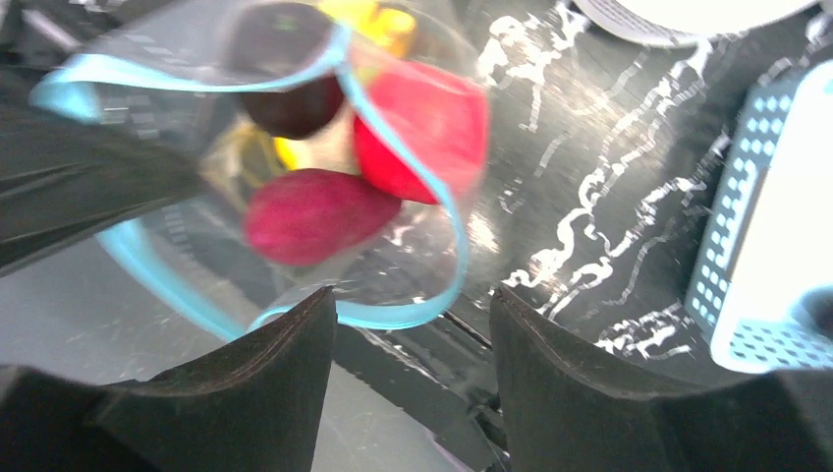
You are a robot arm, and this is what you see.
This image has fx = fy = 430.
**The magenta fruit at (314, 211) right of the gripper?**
no

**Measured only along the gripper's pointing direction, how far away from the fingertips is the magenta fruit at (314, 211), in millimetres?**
50 mm

